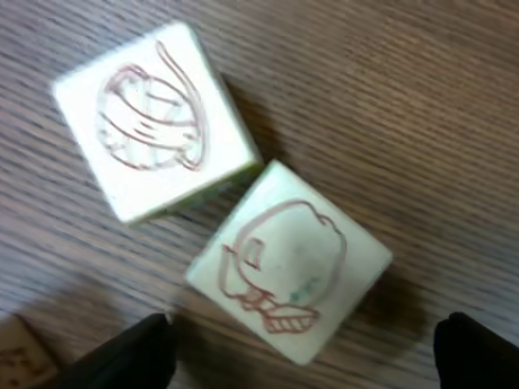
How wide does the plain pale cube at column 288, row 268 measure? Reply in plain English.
A gripper closing on the plain pale cube at column 288, row 268 needs an opening of about 3.0 cm.

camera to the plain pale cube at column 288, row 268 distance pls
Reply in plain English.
From where the picture was taken, the plain pale cube at column 288, row 268 is about 7.2 cm away.

